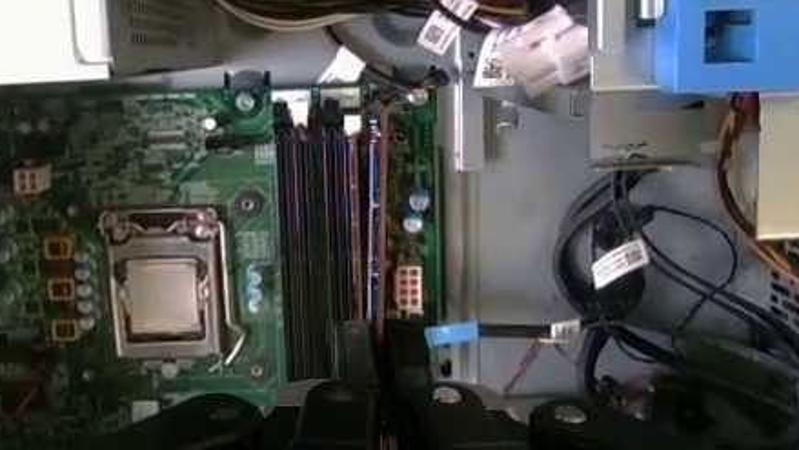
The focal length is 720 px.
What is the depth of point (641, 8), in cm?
15.3
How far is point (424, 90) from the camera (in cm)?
29.9
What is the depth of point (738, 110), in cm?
24.4
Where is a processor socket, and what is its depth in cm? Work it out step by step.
Location: (170, 290)
Opposite edges: (162, 211), (179, 357)
Size in pixels = sqrt((179 - 162)^2 + (357 - 211)^2) = 147 px
Actual size ≈ 6.5 cm
Depth = focal length * actual size / size in pixels = 720 * 6.5 / 147 = 31.8 cm
